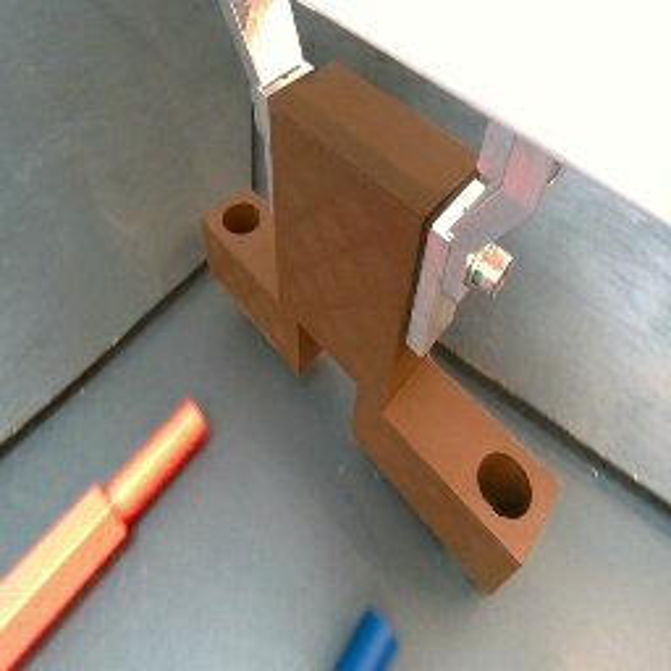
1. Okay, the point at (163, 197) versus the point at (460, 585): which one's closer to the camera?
The point at (460, 585).
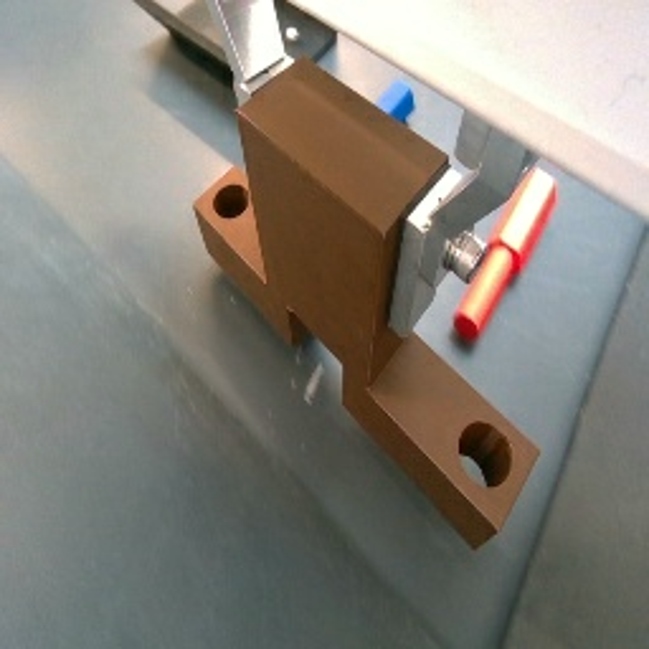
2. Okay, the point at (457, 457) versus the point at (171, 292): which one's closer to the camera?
The point at (457, 457).
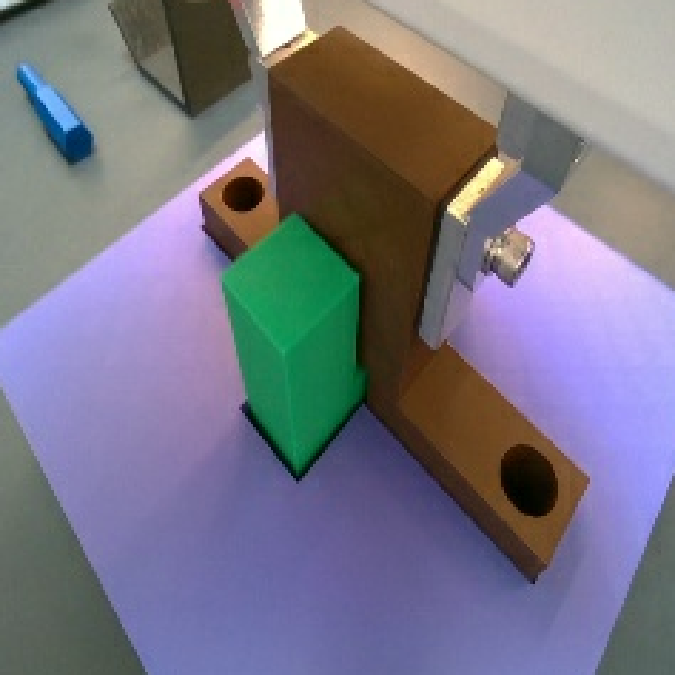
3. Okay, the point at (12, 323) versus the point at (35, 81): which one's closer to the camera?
The point at (12, 323).
